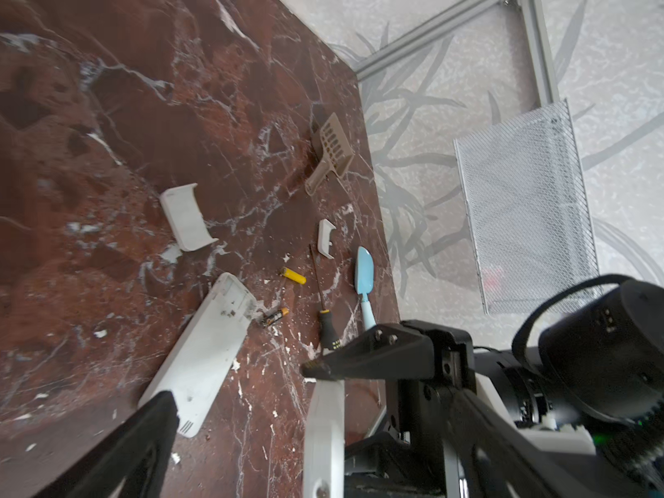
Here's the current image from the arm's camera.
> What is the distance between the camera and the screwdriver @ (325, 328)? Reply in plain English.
From where the picture was taken, the screwdriver @ (325, 328) is about 16in away.
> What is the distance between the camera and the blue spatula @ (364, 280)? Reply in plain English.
From where the picture was taken, the blue spatula @ (364, 280) is about 22in away.
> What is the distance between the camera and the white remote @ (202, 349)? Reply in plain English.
From where the picture was taken, the white remote @ (202, 349) is about 9in away.
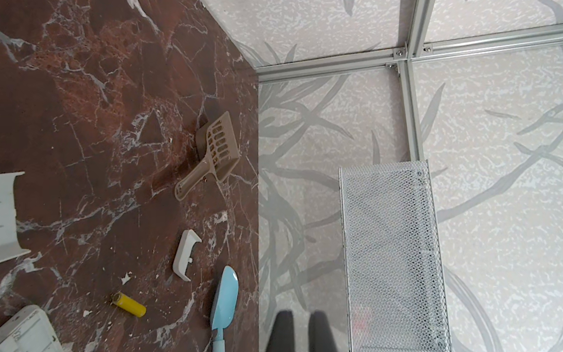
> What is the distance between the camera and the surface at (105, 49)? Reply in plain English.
From where the picture was taken, the surface at (105, 49) is about 13in away.
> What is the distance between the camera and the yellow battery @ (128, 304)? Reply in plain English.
From where the picture was taken, the yellow battery @ (128, 304) is about 14in away.
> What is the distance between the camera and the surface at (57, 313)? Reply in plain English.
From where the picture was taken, the surface at (57, 313) is about 11in away.
